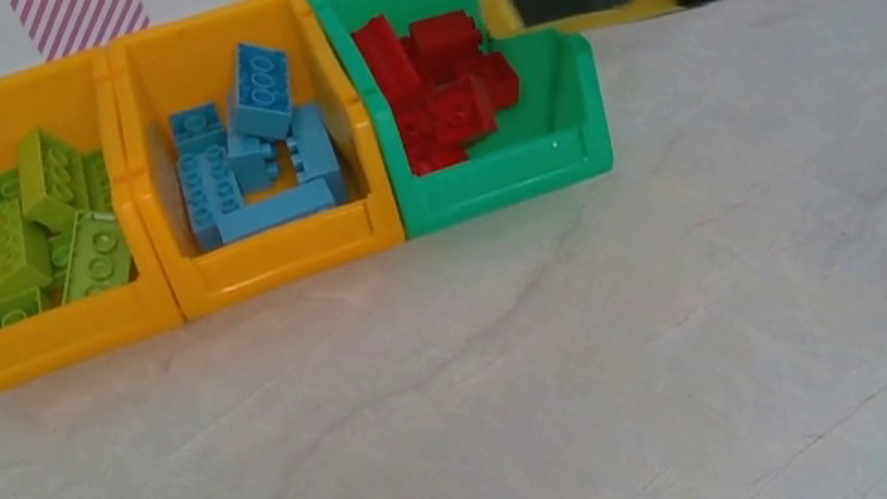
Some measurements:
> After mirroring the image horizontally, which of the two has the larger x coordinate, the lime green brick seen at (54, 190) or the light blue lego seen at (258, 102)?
The lime green brick
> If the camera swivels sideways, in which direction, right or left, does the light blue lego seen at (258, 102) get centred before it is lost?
Left
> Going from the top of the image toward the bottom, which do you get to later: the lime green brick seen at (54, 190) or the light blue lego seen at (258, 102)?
The lime green brick
